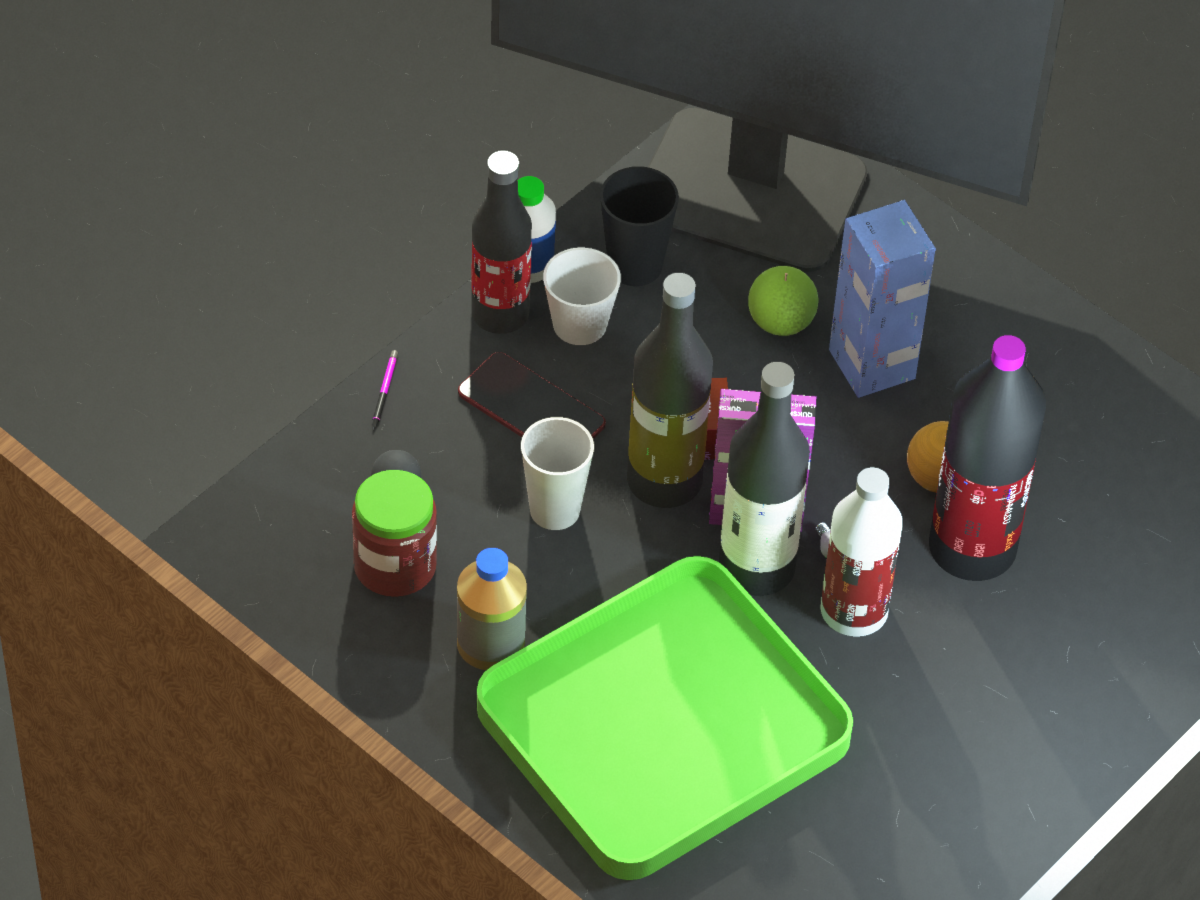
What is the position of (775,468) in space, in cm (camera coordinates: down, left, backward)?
(1.7, -16.5, -367.3)

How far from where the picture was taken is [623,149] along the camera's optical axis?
16.953 feet

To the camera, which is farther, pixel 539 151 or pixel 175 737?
pixel 539 151

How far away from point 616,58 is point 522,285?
27.2cm

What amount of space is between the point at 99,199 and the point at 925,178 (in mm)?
1083

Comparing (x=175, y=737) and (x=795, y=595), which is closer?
(x=175, y=737)

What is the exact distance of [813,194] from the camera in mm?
4133

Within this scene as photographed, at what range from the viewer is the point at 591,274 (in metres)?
4.01

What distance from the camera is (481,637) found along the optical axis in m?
3.72

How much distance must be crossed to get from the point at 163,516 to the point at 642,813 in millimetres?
1277

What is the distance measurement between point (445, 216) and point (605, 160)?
0.763 feet

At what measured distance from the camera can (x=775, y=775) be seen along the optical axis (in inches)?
145.58

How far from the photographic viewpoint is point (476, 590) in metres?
3.69

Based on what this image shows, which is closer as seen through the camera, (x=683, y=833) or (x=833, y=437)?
(x=683, y=833)

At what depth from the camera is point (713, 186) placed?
413.6 cm

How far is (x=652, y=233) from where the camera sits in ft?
13.07

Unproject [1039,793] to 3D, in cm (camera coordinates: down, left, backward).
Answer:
(32.5, -41.6, -369.9)
